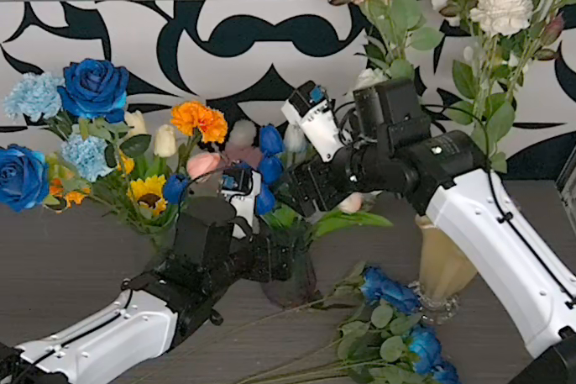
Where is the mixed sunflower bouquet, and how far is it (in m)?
(75, 134), 0.668 m
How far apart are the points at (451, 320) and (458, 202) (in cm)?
48.9
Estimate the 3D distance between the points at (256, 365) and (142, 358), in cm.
38.0
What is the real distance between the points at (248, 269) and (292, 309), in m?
0.260
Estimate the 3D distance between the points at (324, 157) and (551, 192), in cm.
72.0
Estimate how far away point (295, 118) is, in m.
0.774
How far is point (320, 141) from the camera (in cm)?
76.6
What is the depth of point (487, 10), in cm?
81.4
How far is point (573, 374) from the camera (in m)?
0.514
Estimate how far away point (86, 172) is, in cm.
73.3
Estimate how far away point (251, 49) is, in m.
1.064
